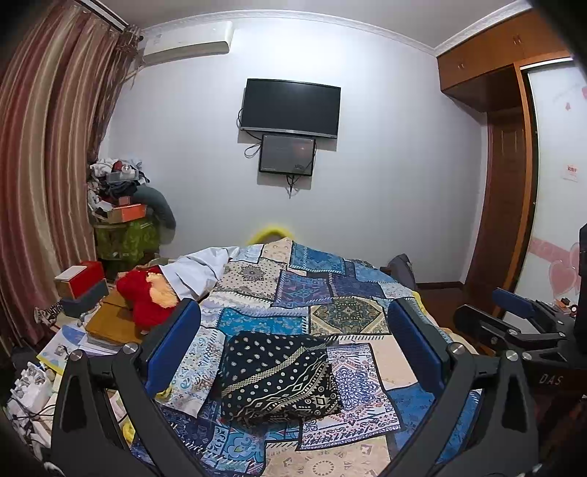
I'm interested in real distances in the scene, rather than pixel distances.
* **spatial distance the point at (x=463, y=185) to the point at (x=322, y=306):** 2.1 m.
* **the point at (x=322, y=306) z distance from camera:** 0.7 m.
* **the point at (x=472, y=178) depth:** 1.8 m.
